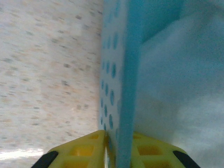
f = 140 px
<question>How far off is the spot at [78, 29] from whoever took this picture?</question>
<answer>Approx. 110 millimetres.</answer>
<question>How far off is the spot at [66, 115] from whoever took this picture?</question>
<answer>Approx. 126 millimetres.</answer>
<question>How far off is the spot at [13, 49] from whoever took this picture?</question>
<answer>Approx. 101 millimetres.</answer>
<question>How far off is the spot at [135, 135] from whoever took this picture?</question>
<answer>Approx. 80 millimetres.</answer>
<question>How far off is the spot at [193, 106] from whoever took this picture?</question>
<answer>Approx. 158 millimetres.</answer>
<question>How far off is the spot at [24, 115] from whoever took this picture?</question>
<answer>Approx. 115 millimetres.</answer>
